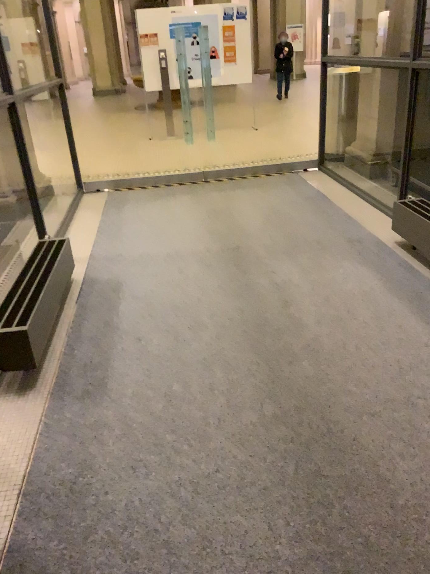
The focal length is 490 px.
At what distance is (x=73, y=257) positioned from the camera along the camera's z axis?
364cm

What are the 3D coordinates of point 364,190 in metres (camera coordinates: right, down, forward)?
(1.41, -0.92, 4.64)

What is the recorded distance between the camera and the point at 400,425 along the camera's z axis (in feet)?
6.11

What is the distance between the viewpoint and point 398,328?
2472 millimetres

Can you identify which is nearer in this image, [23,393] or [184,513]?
[184,513]

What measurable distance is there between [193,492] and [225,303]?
4.40 ft

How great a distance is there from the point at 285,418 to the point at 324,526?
49 centimetres

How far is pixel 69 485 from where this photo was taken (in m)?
1.72

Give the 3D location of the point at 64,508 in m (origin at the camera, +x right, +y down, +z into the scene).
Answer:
(-0.50, 0.74, 1.64)

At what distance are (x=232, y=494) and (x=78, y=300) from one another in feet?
5.69

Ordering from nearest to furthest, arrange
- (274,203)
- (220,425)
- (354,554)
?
(354,554) → (220,425) → (274,203)

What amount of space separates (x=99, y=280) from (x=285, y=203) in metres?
1.99

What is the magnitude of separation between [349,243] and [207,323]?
1.45 metres

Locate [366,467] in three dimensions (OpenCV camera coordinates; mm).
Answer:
(522, 620, 1698)

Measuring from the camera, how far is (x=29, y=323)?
7.56 feet

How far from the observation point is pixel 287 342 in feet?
8.00

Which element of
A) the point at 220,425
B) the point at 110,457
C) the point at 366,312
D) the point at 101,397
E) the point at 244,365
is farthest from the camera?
the point at 366,312

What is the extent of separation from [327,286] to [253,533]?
1.72 m

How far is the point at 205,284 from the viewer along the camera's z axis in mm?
3094

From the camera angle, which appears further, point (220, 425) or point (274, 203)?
point (274, 203)

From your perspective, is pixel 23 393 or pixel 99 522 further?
pixel 23 393

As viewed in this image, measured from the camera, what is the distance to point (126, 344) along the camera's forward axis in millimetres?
2526

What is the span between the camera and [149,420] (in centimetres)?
200
